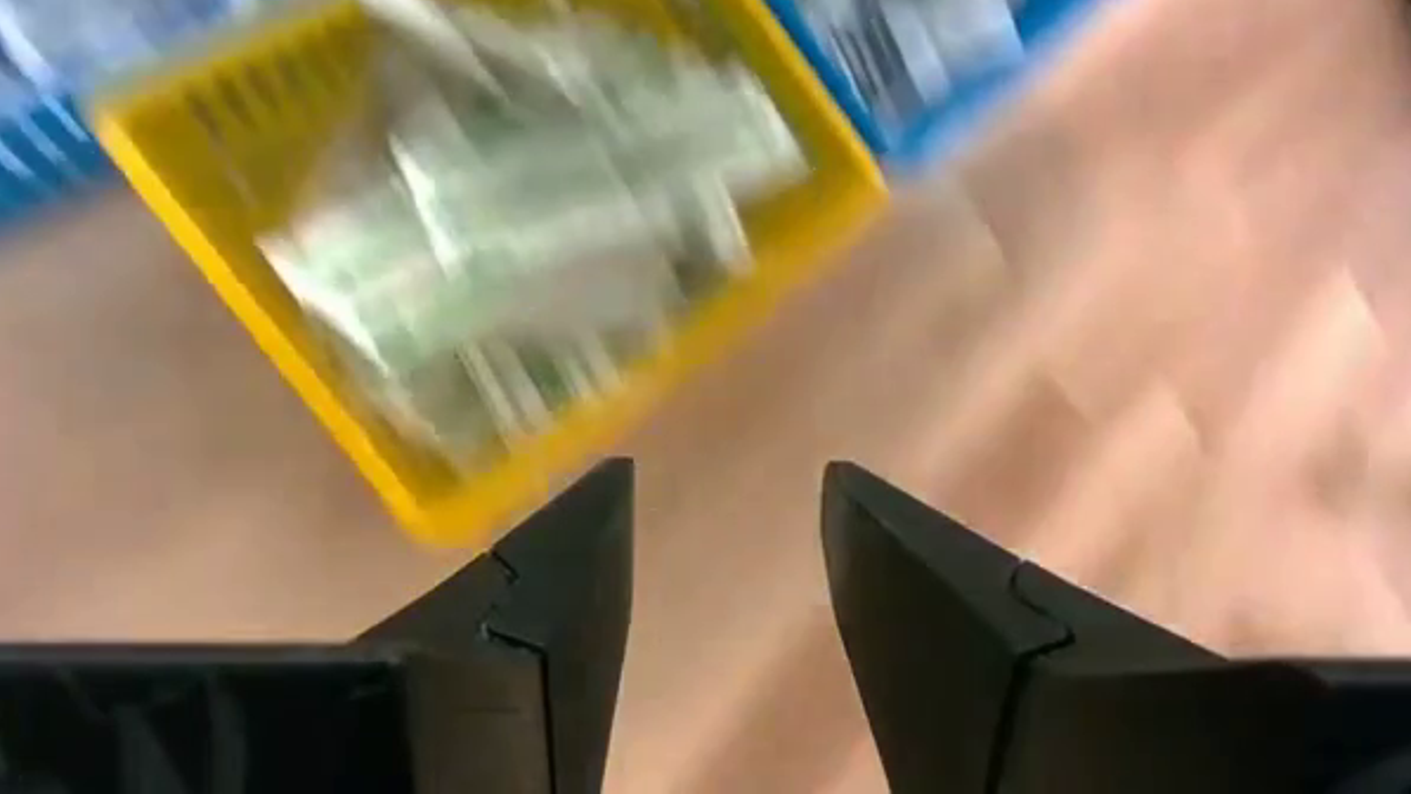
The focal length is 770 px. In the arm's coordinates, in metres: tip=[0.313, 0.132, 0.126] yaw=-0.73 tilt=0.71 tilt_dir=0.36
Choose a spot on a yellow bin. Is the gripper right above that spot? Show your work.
Yellow bin: pixel (213, 124)
Spot straight below the gripper: (546, 547)
Gap right in the image ≈ -0.089 m
Gap up in the image ≈ 0.086 m
Image right, in the arm's axes = (cos(yaw), sin(yaw)) = (cos(-0.73), sin(-0.73)) = (0.745, -0.667)
Image up, in the arm's axes = (-sin(yaw), cos(yaw)) = (0.667, 0.745)
Move = gap right × image right + gap up × image up = -0.089 × (0.745, -0.667) + 0.086 × (0.667, 0.745) = (-0.009, 0.123) m
Target = tip + move = (0.313, 0.132) + (-0.009, 0.123) = (0.304, 0.255) m
Distance to move = √((-0.009)² + 0.123²) = 0.123 m
Lined up (within 0.02 m)? 0.123 ≥ 0.02, so no
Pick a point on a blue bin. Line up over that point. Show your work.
Blue bin: pixel (911, 135)
Spot straight below the gripper: (546, 547)
Gap right in the image ≈ 0.095 m
Gap up in the image ≈ 0.122 m
Image right, in the arm's axes = (cos(yaw), sin(yaw)) = (cos(-0.73), sin(-0.73)) = (0.745, -0.667)
Image up, in the arm's axes = (-sin(yaw), cos(yaw)) = (0.667, 0.745)
Move = gap right × image right + gap up × image up = 0.095 × (0.745, -0.667) + 0.122 × (0.667, 0.745) = (0.152, 0.028) m
Target = tip + move = (0.313, 0.132) + (0.152, 0.028) = (0.465, 0.160) m
Distance to move = √(0.152² + 0.028²) = 0.155 m
Lined up before moving (within 0.02 m)? 0.155 ≥ 0.02, so no
